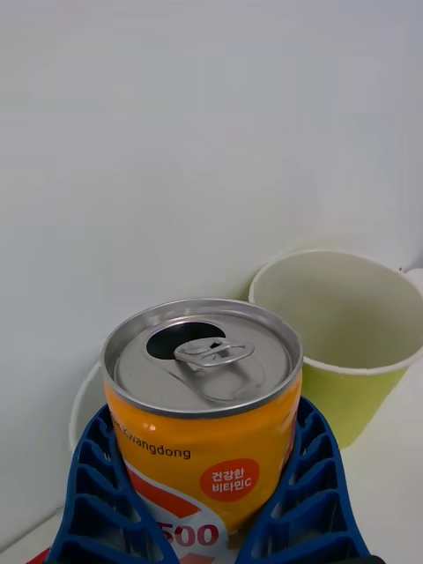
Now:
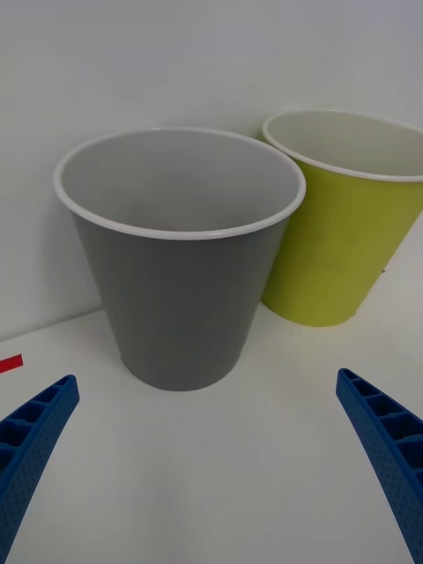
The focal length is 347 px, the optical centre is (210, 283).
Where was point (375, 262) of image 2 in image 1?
[372, 407]
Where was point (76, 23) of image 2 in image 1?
[63, 286]
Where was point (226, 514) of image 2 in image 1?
out of view
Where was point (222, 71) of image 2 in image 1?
[201, 263]
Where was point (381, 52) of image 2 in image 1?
[342, 193]
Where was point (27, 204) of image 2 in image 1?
[37, 426]
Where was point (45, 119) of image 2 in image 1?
[45, 361]
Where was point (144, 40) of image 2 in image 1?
[127, 272]
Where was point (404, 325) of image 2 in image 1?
[408, 434]
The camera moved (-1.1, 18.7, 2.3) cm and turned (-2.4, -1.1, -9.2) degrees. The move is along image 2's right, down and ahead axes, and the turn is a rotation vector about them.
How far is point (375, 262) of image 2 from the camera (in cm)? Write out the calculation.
Same point in image 1: (372, 407)
Lens distortion: small
Corrected for the turn = (372, 407) rotated by (2.4, 1.1, 9.2) degrees = (357, 416)
Disparity in y = 416 - 262 = 154 px
Pixels from centre = 416 - 283 = 133 px
Depth = (focal length * move down - pixels from centre * move ahead) / disparity = (347 * 18.7 - 133 * 2.3) / 154 = (6488.9 - 305.9) / 154 = 6183 / 154 = 40.1 cm
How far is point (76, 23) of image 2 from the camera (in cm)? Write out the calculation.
Same point in image 1: (63, 286)
Lens distortion: small
Corrected for the turn = (63, 286) rotated by (2.4, 1.1, 9.2) degrees = (73, 249)
Disparity in y = 249 - 23 = 226 px
Pixels from centre = 249 - 283 = -34 px
Depth = (focal length * move down - pixels from centre * move ahead) / disparity = (347 * 18.7 - (-34) * 2.3) / 226 = (6488.9 - (-78.2)) / 226 = 6567.1 / 226 = 29.1 cm
